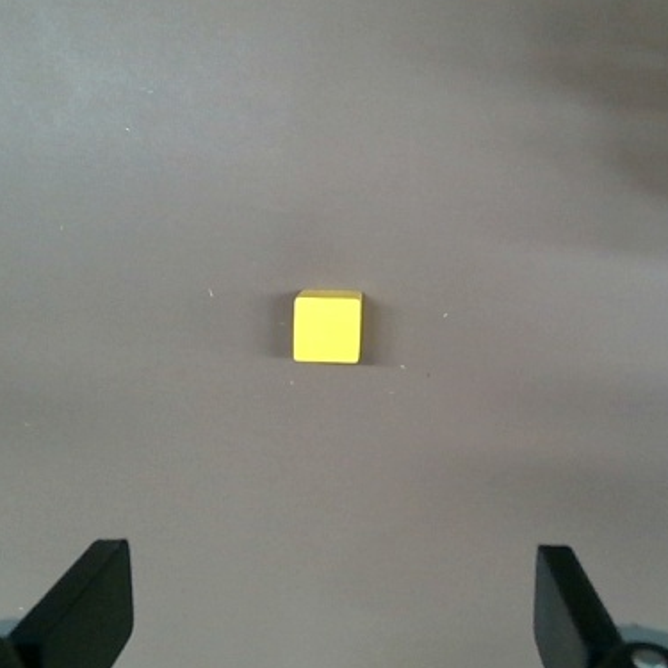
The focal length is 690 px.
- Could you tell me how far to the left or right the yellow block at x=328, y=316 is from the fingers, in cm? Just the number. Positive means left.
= 3
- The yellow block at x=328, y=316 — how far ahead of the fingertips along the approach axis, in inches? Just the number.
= 14
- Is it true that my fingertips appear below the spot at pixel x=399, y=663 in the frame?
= no
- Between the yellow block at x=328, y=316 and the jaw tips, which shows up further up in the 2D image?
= the yellow block at x=328, y=316
